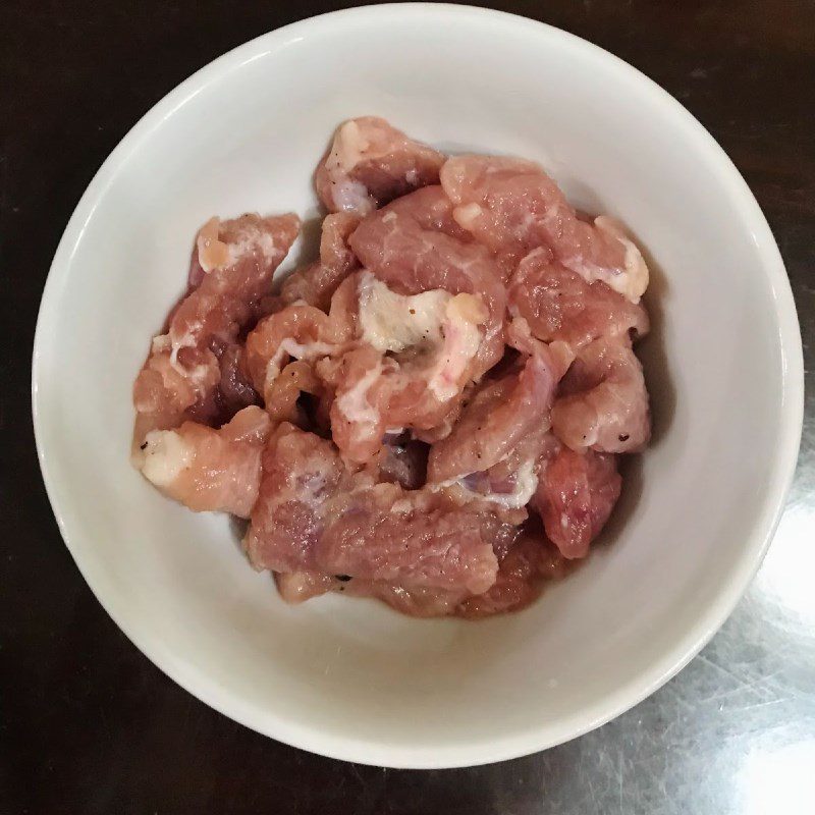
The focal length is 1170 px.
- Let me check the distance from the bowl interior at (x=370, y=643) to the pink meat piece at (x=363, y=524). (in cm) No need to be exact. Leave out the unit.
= 3
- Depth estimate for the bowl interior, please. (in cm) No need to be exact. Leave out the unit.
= 24
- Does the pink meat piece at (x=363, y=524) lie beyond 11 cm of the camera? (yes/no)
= Yes
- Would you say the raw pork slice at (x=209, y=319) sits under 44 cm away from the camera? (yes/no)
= Yes
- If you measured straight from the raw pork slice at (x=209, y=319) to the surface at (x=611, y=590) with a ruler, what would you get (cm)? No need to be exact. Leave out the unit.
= 10
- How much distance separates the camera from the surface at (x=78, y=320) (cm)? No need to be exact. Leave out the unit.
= 22
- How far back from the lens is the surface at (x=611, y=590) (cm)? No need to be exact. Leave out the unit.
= 22
